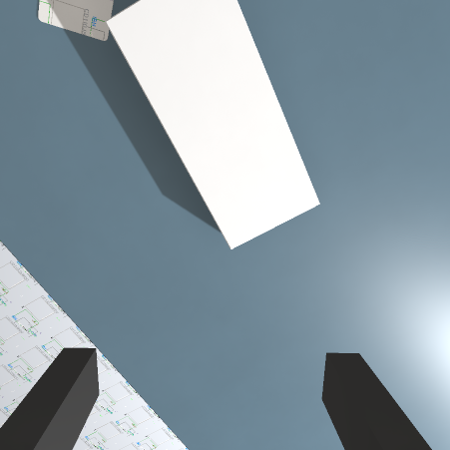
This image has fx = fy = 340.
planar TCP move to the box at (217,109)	right by 4 millimeters and up by 113 millimeters
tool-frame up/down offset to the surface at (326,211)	up by 23 millimeters
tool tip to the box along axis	177 millimeters
